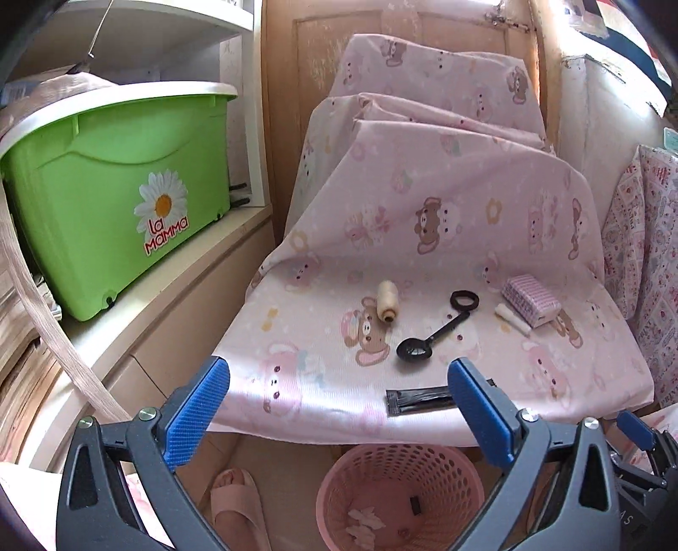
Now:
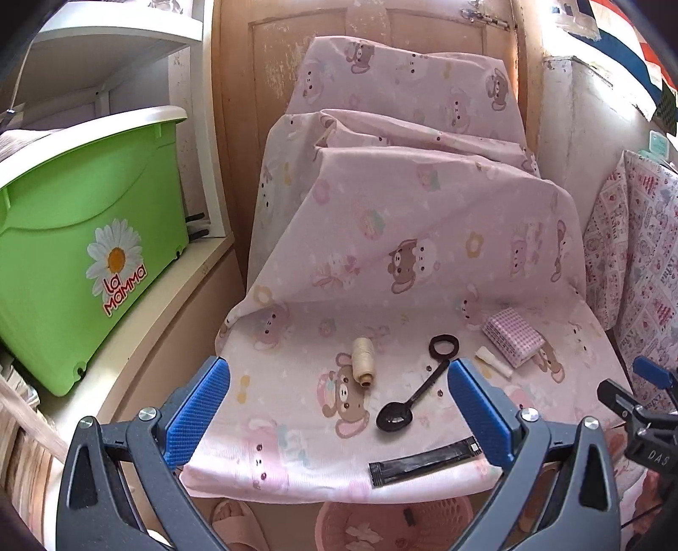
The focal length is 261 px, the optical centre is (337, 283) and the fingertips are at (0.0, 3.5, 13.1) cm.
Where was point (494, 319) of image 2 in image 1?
[513, 280]
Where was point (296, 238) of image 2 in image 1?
[334, 189]
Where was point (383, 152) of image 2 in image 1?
[412, 124]
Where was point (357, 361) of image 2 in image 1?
[381, 298]
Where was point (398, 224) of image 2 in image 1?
[424, 182]
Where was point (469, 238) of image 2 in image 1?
[489, 203]
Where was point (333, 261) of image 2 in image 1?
[365, 211]
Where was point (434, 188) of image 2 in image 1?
[456, 155]
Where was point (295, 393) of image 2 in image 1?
[320, 324]
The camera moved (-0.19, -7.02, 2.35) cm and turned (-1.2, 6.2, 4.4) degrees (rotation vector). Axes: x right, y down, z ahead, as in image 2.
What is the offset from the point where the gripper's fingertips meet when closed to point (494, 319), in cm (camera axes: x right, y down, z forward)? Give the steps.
Same point in image 1: (513, 280)
Lens distortion: too large to triangulate
Estimated depth ≈ 27.9 cm
Right of the camera ≈ 19.5 cm
Down from the camera ≈ 4.5 cm
Offset = (right, down, depth) − fingertips = (19.5, 4.5, 27.9) − (0.0, 3.5, 13.1) = (19.5, 1.0, 14.8) cm
If I closed now, would that point be between the fingertips? no
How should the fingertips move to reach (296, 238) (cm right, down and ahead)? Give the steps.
Same point in image 1: (334, 189)
Lens distortion: too large to triangulate
Estimated depth ≈ 27.0 cm
Right of the camera = (x − centre x) × depth ÷ focal length = (296 − 337) × 27.0 ÷ 261 = -4.2 cm
Down from the camera = (y − centre y) × depth ÷ focal length = (238 − 283) × 27.0 ÷ 261 = -4.7 cm
Offset = (right, down, depth) − fingertips = (-4.2, -4.7, 27.0) − (0.0, 3.5, 13.1) = (-4.2, -8.2, 13.9) cm
If I closed now, would that point be between the fingertips? no
